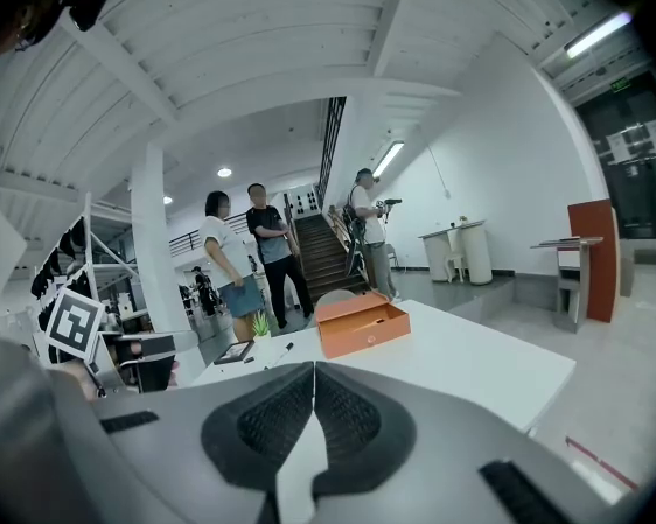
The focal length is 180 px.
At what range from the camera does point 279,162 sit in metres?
6.996

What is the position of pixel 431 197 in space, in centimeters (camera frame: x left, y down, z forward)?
(-189.5, -119.4, 296.3)

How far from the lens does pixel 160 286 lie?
1.139 metres

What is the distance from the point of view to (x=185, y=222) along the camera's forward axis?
253.99 inches

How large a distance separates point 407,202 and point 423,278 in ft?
5.588

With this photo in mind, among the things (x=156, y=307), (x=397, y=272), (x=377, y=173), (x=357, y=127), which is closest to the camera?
(x=156, y=307)

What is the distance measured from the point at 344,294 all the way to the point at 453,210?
2573mm

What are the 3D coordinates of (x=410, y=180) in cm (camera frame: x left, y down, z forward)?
(-171.3, -170.9, 339.3)

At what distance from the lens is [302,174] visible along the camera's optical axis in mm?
7834

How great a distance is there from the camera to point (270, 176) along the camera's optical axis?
24.135 feet

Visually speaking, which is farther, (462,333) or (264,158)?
(264,158)

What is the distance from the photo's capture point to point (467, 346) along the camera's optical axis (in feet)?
1.017

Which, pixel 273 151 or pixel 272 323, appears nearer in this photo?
pixel 272 323

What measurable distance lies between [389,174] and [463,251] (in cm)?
265.7

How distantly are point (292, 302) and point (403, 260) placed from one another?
9.706 ft

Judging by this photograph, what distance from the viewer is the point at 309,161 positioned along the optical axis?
737.3 cm

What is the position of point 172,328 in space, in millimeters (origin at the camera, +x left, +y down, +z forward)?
(1336, 553, 1129)

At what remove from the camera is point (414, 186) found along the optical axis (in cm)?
331.2

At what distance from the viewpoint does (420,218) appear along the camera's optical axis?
11.149ft

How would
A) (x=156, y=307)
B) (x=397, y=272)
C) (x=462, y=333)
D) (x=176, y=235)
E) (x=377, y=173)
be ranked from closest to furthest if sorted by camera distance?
(x=462, y=333), (x=156, y=307), (x=377, y=173), (x=397, y=272), (x=176, y=235)

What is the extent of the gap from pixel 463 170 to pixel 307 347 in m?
3.053

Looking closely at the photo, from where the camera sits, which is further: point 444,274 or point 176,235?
point 176,235

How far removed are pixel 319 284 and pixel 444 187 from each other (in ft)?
9.941
